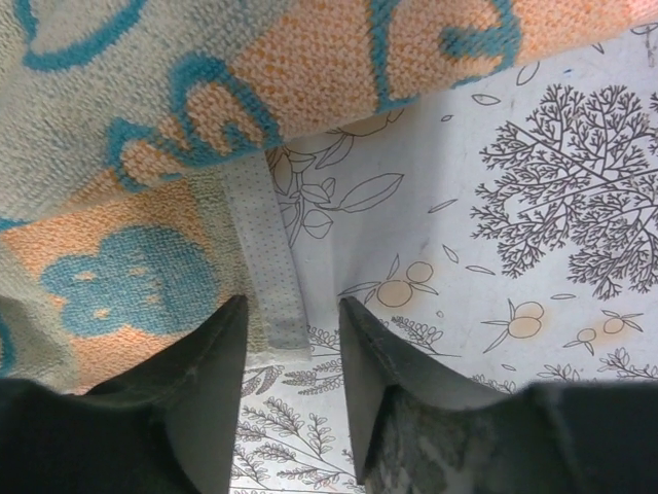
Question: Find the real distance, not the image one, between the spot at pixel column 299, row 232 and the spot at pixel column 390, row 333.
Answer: Just about 4.8 centimeters.

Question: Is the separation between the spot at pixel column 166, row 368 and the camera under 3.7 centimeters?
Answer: nope

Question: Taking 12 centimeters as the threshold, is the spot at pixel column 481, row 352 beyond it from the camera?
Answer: yep

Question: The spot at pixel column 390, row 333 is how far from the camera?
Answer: Around 10.8 centimeters.

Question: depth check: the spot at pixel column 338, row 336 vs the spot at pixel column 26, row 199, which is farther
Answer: My answer is the spot at pixel column 338, row 336.

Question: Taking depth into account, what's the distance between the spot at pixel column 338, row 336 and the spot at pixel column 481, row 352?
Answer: Around 5.2 centimeters.

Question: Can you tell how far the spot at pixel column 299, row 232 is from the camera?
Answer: Depth: 14.1 centimeters.

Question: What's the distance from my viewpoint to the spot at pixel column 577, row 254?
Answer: Depth: 14.8 centimeters.

